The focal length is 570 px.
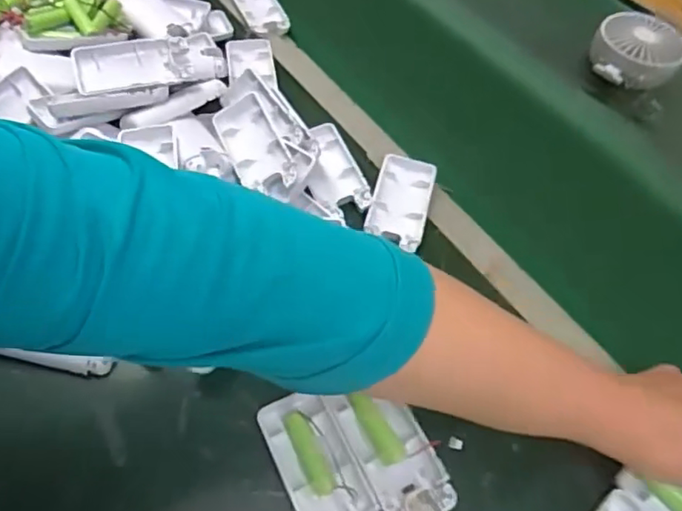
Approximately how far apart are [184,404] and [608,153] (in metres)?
0.464

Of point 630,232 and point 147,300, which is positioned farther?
point 630,232

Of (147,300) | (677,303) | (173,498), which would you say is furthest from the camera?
(677,303)

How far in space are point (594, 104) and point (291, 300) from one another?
1.570ft

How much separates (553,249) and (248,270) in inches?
17.99

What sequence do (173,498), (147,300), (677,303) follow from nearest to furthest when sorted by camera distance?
(147,300)
(173,498)
(677,303)

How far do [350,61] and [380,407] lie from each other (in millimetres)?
453

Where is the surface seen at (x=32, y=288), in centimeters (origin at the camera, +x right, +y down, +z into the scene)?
(-11.8, 1.2, 21.1)

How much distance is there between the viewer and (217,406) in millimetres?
395

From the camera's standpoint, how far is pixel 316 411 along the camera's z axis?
38.7cm

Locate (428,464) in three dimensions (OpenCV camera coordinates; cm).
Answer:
(5.3, 12.9, 38.7)

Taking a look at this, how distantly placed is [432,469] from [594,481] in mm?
100

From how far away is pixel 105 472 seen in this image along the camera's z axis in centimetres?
36.5

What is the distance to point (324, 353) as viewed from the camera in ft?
0.937

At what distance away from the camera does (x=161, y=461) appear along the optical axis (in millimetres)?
375

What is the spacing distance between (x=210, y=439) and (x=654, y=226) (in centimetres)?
45.3

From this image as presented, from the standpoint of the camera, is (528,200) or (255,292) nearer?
(255,292)

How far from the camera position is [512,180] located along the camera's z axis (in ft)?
2.048

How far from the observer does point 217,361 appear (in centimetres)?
28.5

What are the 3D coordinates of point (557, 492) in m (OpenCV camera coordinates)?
(0.132, 0.143, 0.390)

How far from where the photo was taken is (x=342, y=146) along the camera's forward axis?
1.655ft

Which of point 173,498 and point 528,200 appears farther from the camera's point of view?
point 528,200

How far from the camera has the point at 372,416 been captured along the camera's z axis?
0.390 m
